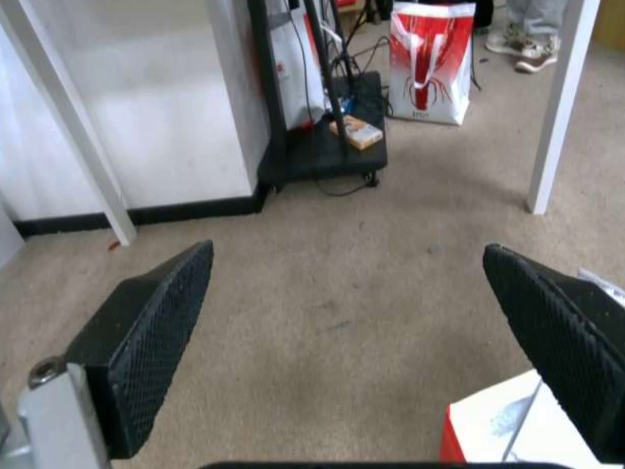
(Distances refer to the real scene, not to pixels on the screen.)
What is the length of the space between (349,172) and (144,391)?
3.255 ft

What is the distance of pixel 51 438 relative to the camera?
0.188 ft

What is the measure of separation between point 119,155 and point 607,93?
1.729 meters

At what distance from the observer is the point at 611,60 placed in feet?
4.524

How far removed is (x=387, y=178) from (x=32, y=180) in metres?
1.190

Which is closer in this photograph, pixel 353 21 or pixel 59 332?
pixel 59 332

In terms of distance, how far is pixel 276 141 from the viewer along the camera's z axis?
1072 millimetres

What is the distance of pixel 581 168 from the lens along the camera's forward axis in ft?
3.100

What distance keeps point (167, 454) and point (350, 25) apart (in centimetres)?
230.0

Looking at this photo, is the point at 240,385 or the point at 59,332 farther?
the point at 59,332

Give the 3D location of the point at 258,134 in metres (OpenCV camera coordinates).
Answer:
(-0.179, -0.251, 1.112)

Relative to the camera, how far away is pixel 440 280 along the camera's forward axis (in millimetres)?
760

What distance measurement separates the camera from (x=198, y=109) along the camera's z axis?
93.1cm

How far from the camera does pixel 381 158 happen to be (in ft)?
3.349

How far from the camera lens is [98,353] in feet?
0.223

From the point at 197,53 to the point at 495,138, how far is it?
98.3 centimetres

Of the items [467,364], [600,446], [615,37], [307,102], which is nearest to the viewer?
[600,446]

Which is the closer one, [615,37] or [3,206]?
[3,206]

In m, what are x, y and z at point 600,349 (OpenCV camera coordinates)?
(0.064, 0.019, 0.071)

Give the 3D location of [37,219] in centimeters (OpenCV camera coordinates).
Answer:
(-99.1, -4.1, 119.6)

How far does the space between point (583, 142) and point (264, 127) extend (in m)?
1.046

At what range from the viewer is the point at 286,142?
42.47 inches

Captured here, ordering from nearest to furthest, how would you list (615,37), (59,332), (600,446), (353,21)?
(600,446) < (59,332) < (615,37) < (353,21)
